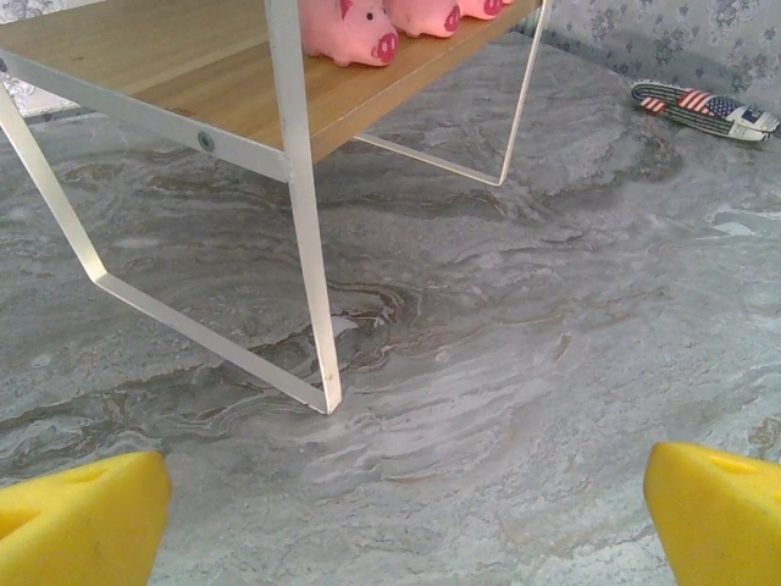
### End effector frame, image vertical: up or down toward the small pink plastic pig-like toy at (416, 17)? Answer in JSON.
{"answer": "up"}

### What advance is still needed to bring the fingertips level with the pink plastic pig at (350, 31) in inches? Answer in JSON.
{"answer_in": 6.4}

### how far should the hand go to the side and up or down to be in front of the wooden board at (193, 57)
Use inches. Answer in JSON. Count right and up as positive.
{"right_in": -3.8, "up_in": 3.0}

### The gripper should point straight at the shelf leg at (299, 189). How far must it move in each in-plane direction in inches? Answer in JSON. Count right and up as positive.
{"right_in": -1.4, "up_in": 1.3}

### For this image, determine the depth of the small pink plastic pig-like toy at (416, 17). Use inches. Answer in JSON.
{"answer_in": 9.4}

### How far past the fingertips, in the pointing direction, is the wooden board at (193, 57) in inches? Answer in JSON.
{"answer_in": 6.7}

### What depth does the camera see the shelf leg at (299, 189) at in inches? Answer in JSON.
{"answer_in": 6.6}

